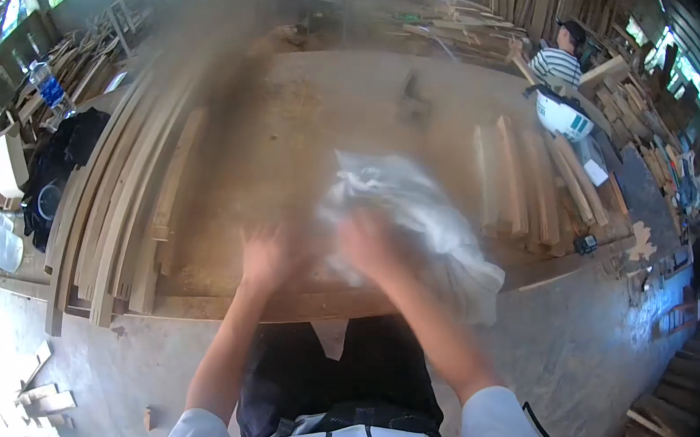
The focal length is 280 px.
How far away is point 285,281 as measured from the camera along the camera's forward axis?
0.45 metres

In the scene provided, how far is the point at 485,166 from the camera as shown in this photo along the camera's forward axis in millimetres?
579

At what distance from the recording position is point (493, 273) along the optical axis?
0.44 m

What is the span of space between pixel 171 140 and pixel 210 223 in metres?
0.21

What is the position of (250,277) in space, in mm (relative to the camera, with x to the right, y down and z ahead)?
(-159, 95, 412)

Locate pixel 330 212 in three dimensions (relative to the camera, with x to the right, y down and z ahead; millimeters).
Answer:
(-34, -11, 484)

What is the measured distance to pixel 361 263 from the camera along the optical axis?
442mm

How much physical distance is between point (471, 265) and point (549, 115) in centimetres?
60.8

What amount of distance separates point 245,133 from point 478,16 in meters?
2.57

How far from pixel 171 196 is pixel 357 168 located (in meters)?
0.37

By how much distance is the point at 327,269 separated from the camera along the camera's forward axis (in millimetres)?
477

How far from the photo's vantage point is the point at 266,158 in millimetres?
559

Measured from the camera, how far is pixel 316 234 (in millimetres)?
479

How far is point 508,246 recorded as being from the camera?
0.53 metres

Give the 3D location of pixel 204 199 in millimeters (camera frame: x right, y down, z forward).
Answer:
(-299, -40, 507)

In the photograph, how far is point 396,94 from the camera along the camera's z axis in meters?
0.68
